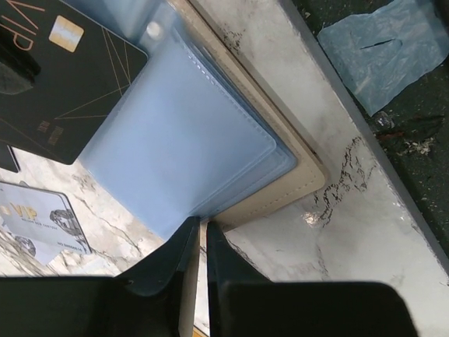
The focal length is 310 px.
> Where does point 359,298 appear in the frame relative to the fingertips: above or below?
In the frame, point 359,298 is below the fingertips.
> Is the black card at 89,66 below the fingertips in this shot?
No.
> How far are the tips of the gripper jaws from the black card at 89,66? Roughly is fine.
It measures 8 cm.
